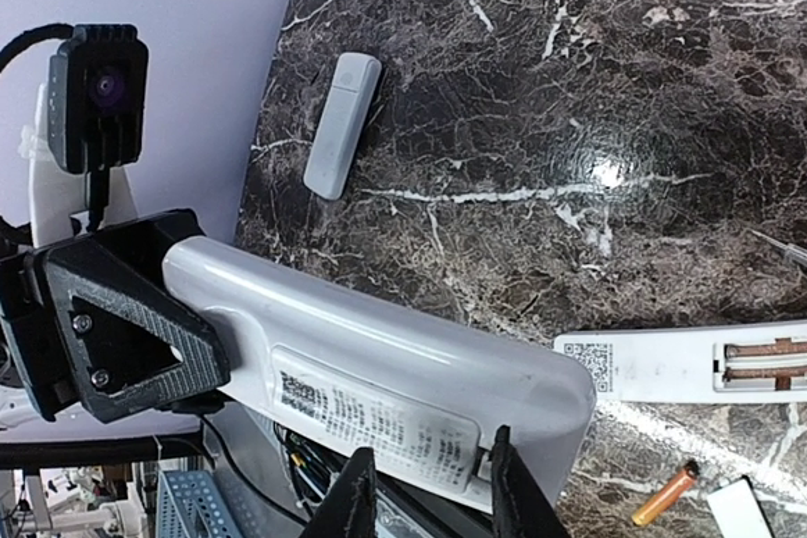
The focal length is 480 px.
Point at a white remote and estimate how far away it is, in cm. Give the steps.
Location: (356, 77)
Edge pixels: (319, 195), (363, 54)
Size in pixels = sqrt((363 - 319)^2 + (195 - 54)^2) = 148 px
Actual size: about 13.3 cm
Distance = focal length * actual size / size in pixels = 480 * 13.3 / 148 = 43.1 cm
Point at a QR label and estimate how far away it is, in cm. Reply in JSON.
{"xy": [597, 356], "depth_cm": 22.8}
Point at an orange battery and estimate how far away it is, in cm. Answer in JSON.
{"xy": [664, 498], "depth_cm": 20.0}
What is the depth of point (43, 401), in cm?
13.3
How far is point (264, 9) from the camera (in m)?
0.581
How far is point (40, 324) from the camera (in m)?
0.134
